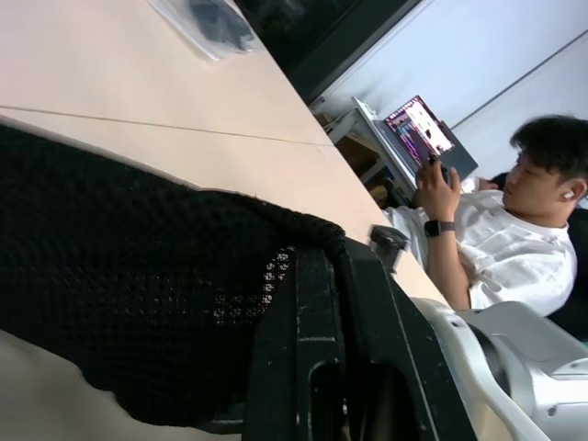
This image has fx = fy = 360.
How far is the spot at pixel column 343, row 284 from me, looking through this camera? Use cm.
That's 7.2 cm.
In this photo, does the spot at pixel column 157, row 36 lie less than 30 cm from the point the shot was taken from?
No.
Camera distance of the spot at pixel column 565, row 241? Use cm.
The depth is 85.9 cm.
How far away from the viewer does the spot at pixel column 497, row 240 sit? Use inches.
Somewhere near 34.4 in.
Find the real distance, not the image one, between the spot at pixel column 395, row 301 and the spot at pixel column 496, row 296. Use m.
Around 0.894 m, point to point.
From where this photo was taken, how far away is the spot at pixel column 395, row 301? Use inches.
It's roughly 2.6 in from the lens.
